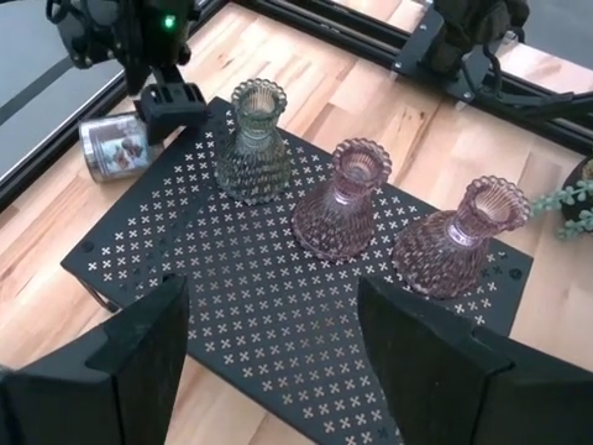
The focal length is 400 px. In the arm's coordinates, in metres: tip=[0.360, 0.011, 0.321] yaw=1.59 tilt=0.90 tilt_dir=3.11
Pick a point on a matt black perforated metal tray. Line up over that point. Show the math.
Matt black perforated metal tray: at (274, 335)
Spot straight below the gripper: (230, 421)
Offset right in the image ≈ 0.027 m
Offset up in the image ≈ 0.043 m
Image right, in the arm's axes = (cos(yaw), sin(yaw)) = (cos(1.59), sin(1.59)) = (-0.019, 1.000)
Image up, in the arm's axes = (-sin(yaw), cos(yaw)) = (-1.000, -0.019)
Move = offset right × image right + offset up × image up = 0.027 × (-0.019, 1.000) + 0.043 × (-1.000, -0.019) = (-0.044, 0.026) m
Goal = tip + move = (0.360, 0.011) + (-0.044, 0.026) = (0.316, 0.037) m
Distance to move = √((-0.044)² + 0.026²) = 0.051 m
Lined up before moving (within 0.02 m)? 0.051 ≥ 0.02, so no
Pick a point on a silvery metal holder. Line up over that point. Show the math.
Silvery metal holder: at (120, 155)
Spot straight below the gripper: (230, 421)
Offset right in the image ≈ -0.125 m
Offset up in the image ≈ 0.250 m
Image right, in the arm's axes = (cos(yaw), sin(yaw)) = (cos(1.59), sin(1.59)) = (-0.019, 1.000)
Image up, in the arm's axes = (-sin(yaw), cos(yaw)) = (-1.000, -0.019)
Move = offset right × image right + offset up × image up = -0.125 × (-0.019, 1.000) + 0.250 × (-1.000, -0.019) = (-0.248, -0.130) m
Goal = tip + move = (0.360, 0.011) + (-0.248, -0.130) = (0.112, -0.119) m
Distance to move = √((-0.248)² + (-0.130)²) = 0.280 m
Lined up before moving (within 0.02 m)? 0.280 ≥ 0.02, so no
